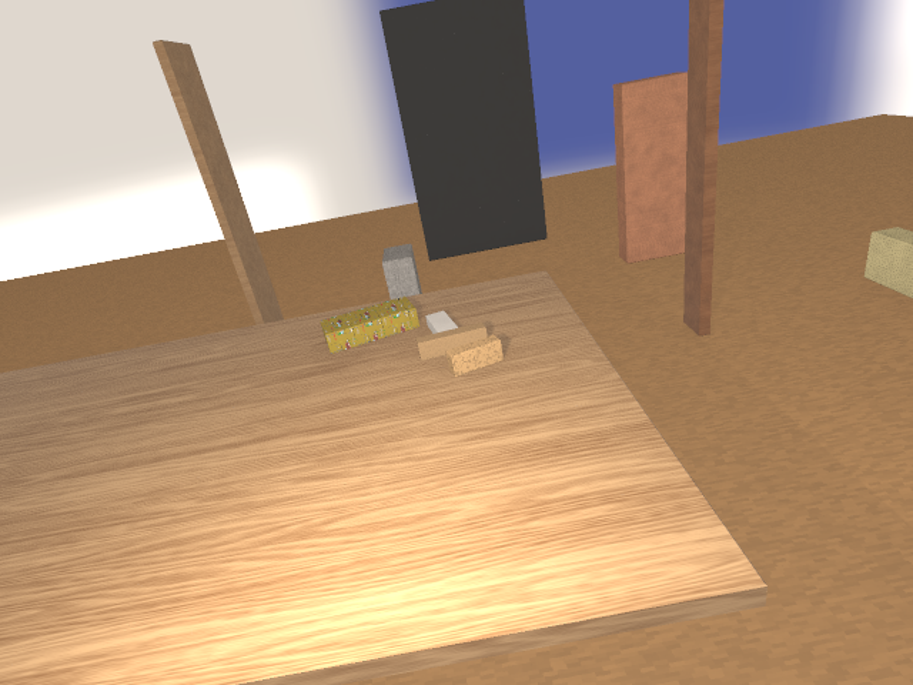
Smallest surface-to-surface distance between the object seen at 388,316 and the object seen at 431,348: 11.4 cm
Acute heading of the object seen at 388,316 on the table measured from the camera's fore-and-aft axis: 74°
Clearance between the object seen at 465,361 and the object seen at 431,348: 4.2 cm
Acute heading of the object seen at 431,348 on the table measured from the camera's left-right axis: 11°
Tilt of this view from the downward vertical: 64°
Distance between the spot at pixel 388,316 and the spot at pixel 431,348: 14.9 cm
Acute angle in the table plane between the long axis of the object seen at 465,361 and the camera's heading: 73°
